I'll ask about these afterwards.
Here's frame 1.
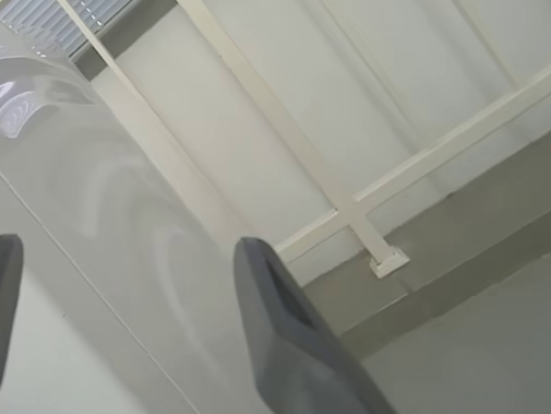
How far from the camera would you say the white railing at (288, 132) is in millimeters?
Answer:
1103
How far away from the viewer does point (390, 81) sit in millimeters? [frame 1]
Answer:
1151
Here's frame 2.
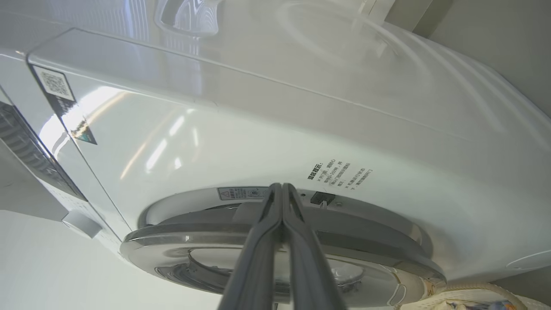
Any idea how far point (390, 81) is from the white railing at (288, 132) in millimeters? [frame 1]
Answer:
222
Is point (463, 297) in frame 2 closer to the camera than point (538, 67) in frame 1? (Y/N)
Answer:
Y
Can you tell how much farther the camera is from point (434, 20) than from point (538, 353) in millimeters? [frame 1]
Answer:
183
